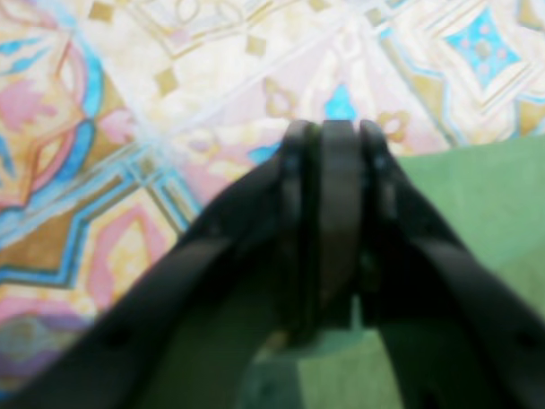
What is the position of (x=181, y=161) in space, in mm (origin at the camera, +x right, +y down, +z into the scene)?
(-29, -14, 164)

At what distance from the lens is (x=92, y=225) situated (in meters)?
0.15

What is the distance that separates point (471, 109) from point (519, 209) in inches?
1.87

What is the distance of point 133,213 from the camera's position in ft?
0.52

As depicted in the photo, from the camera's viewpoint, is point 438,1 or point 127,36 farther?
point 438,1

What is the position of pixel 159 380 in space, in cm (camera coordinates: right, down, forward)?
(-1.4, 2.2, 6.3)

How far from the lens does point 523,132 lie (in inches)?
7.53

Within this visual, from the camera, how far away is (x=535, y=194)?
0.550ft

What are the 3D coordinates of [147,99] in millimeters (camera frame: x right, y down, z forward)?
(-41, -35, 165)

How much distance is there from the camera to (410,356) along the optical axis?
86mm

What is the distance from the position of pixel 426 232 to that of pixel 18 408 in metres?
0.06

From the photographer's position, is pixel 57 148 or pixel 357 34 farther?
pixel 357 34

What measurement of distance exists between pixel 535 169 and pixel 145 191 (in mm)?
137

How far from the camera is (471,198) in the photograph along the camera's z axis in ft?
0.54

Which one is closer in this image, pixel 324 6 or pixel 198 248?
pixel 198 248

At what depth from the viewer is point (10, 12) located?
0.16 metres

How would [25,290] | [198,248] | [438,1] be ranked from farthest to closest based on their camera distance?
[438,1], [25,290], [198,248]

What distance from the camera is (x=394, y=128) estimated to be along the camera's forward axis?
180 mm

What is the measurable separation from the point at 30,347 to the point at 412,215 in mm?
115

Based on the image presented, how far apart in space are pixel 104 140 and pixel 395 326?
0.11m

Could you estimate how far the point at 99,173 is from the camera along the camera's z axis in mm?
158

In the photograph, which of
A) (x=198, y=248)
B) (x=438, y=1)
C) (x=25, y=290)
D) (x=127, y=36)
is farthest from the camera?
(x=438, y=1)

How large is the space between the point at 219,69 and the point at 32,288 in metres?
0.09
